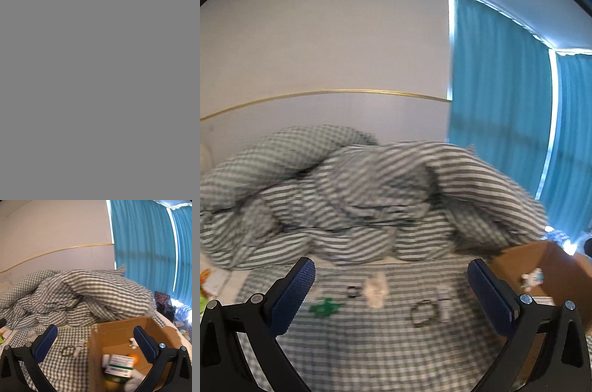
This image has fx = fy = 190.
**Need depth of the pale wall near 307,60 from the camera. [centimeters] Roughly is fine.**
The scene depth at the pale wall near 307,60 is 93 cm.

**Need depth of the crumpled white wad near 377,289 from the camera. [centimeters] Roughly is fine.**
The scene depth at the crumpled white wad near 377,289 is 41 cm.

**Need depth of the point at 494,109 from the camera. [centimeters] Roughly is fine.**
The scene depth at the point at 494,109 is 141 cm.

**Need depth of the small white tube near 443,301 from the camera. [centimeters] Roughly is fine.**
The scene depth at the small white tube near 443,301 is 39 cm.

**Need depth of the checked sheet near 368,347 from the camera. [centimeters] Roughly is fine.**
The scene depth at the checked sheet near 368,347 is 28 cm.

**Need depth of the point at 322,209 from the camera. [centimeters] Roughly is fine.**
The scene depth at the point at 322,209 is 49 cm.

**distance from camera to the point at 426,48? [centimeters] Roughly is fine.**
The point at 426,48 lies at roughly 105 cm from the camera.

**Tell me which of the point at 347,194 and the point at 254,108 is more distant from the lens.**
Between the point at 254,108 and the point at 347,194, the one that lies farther from the camera is the point at 254,108.

